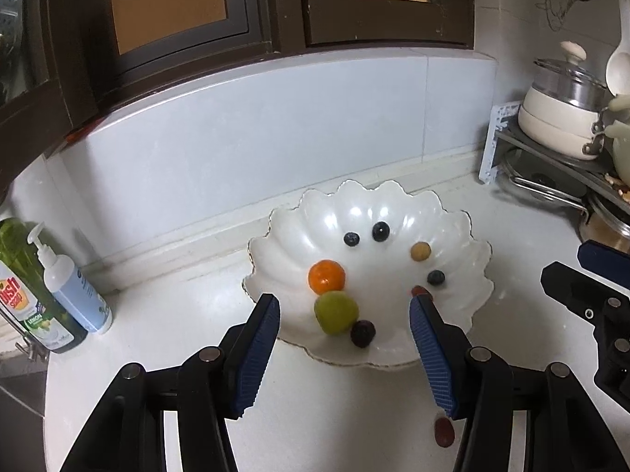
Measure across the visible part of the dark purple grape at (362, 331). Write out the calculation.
Real span ≈ 3.0 cm
Edges: (354, 345), (370, 321)
Span in pixels = √((370 − 354)² + (345 − 321)²) = 29 px
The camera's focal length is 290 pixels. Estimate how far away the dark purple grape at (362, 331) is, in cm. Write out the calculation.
Distance = focal length × real span / span in pixels = 290 × 3.0 / 29 = 30.0 cm
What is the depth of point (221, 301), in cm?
35.2
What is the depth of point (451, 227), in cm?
36.2
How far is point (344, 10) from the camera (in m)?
0.346
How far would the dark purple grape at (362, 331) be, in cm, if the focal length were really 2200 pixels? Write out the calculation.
Distance = focal length × real span / span in pixels = 2200 × 3.0 / 29 = 227.6 cm
